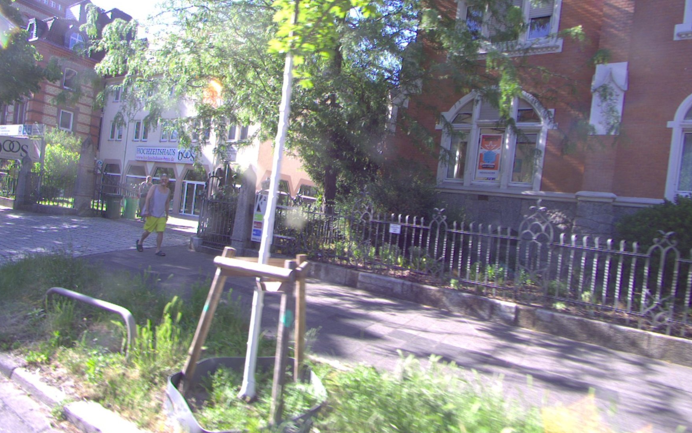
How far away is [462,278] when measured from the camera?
747 cm

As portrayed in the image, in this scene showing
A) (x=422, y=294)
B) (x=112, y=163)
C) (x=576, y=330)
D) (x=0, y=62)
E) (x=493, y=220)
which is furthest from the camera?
(x=112, y=163)

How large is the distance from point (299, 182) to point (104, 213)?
13697 mm

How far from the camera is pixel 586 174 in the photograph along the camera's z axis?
9994 mm

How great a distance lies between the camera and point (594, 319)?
5.38 metres

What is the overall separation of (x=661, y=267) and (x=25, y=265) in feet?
37.2

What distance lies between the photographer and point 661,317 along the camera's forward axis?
19.6ft

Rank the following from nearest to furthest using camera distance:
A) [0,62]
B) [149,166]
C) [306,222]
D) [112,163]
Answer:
1. [306,222]
2. [0,62]
3. [149,166]
4. [112,163]

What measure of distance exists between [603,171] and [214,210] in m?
9.72

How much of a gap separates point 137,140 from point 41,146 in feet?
43.1

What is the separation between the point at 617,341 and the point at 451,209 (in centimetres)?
551

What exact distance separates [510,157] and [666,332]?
7.34 m

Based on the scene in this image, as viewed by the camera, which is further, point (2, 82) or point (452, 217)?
point (2, 82)

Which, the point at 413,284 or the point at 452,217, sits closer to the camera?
the point at 413,284

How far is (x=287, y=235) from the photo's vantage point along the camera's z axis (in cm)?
912

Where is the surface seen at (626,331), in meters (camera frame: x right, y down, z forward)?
(3.65, 1.44, 5.10)

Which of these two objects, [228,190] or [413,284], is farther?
[228,190]

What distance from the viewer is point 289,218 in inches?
353

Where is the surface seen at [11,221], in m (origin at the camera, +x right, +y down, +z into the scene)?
(-10.22, 0.14, 11.79)

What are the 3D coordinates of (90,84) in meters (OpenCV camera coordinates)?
(-6.24, -3.10, 9.50)

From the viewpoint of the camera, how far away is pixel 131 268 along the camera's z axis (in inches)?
276

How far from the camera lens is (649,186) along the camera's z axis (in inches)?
389

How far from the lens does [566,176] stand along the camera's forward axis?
10.8 metres
